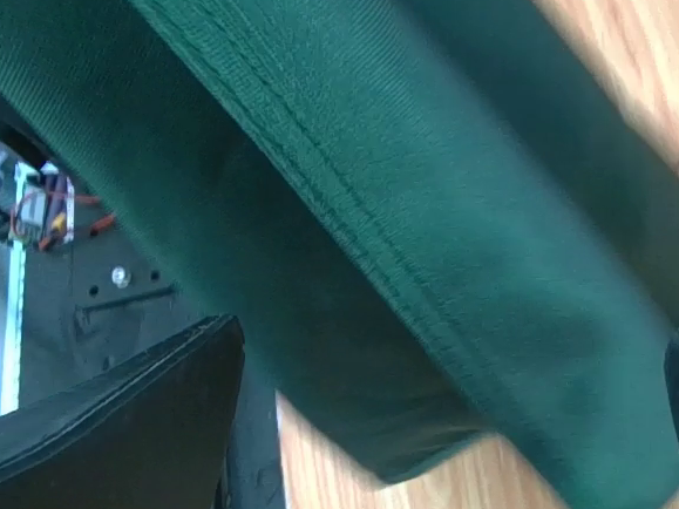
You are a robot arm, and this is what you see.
distance from the surface at 42,311 to the surface at 208,333? (in cm) Digits only.
39.2

Estimate depth: the surface at 208,333. (in cm) Digits only.
14.1

Looking at this photo, what's the depth of the surface at 240,508? (in cm) Digits only.
42.3

If I'm looking through this camera, how far away is the surface at 49,293? (in cm) Digits only.
50.2

Would the surface at 673,25 be more than 21cm from the camera in this shot?
yes

